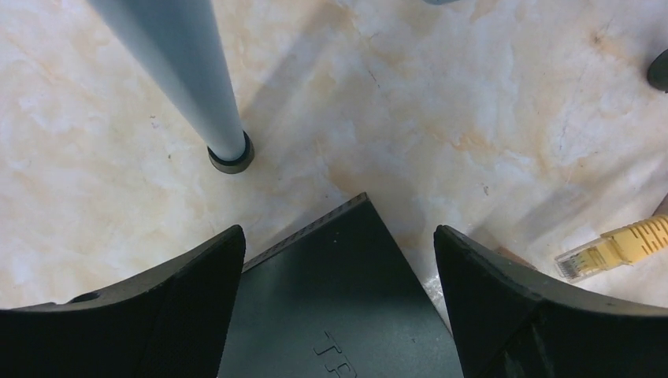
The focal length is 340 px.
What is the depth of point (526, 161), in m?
0.16
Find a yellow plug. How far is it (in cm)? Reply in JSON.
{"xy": [629, 243], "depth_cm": 13.4}
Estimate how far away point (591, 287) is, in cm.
16.8
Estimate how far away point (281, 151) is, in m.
0.16
